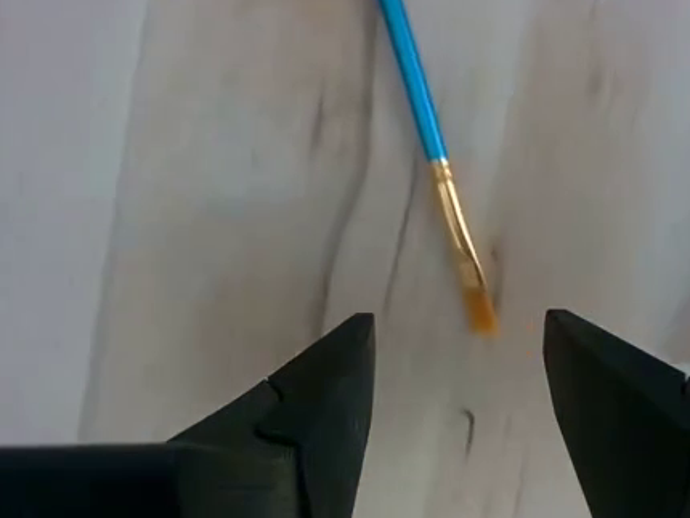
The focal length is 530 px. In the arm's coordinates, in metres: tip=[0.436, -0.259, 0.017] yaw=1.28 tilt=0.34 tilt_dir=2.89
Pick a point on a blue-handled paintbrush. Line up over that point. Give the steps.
Blue-handled paintbrush: pixel (427, 135)
Going straight down, the gripper lands at: (466, 325)
Error right in the picture: about -0.009 m
Error up in the picture: about 0.045 m
Picture right, in the arm's axes = (cos(yaw), sin(yaw)) = (cos(1.28), sin(1.28)) = (0.287, 0.958)
Picture up, in the arm's axes = (-sin(yaw), cos(yaw)) = (-0.958, 0.287)
Move = error right * picture right + error up * picture up = -0.009 * (0.287, 0.958) + 0.045 * (-0.958, 0.287) = (-0.046, 0.004) m
Target = tip + move = (0.436, -0.259) + (-0.046, 0.004) = (0.390, -0.255) m
Distance to move = sqrt((-0.046)^2 + 0.004^2) = 0.046 m
Lined up before moving (within 0.02 m)? 0.046 >= 0.02, so no
